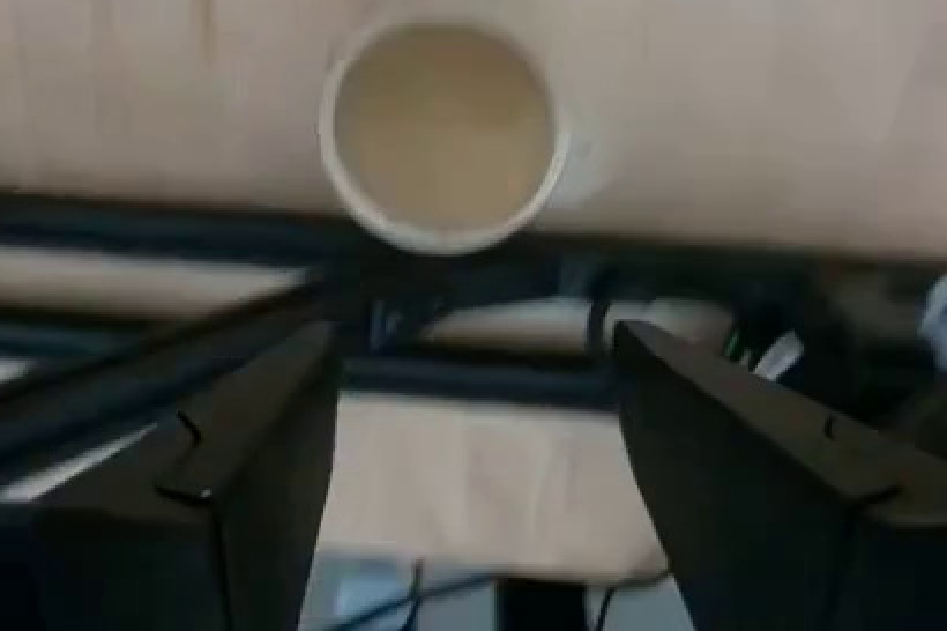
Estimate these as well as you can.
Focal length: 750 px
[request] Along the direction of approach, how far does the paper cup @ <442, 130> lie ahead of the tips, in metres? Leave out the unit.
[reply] 0.073
